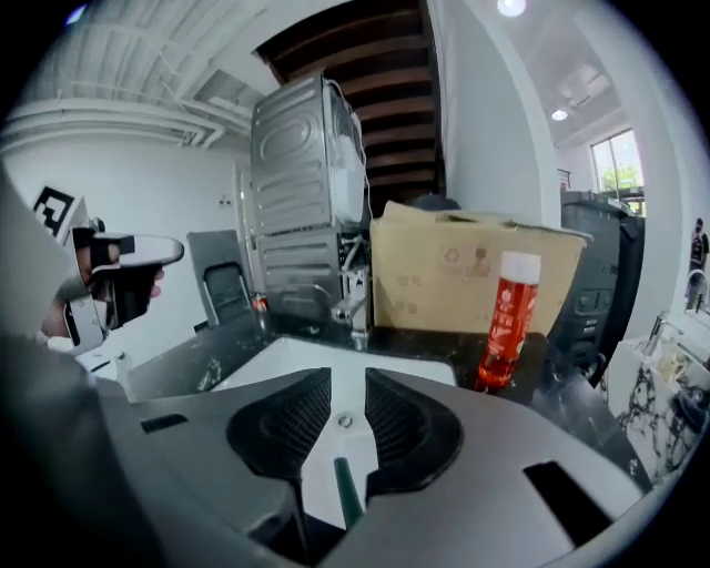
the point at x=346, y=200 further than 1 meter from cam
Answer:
no
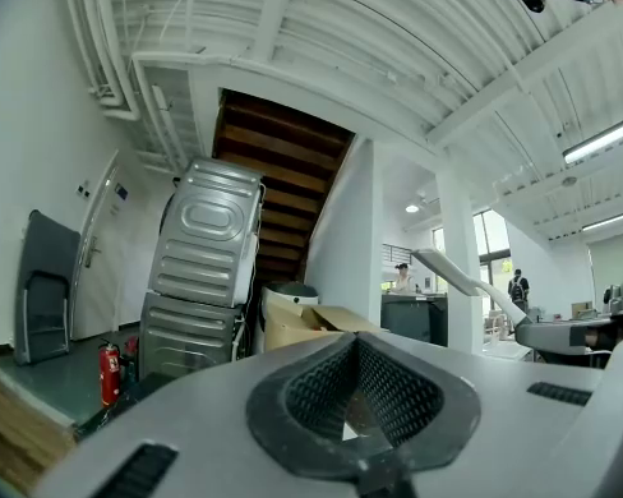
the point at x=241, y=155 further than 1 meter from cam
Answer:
yes
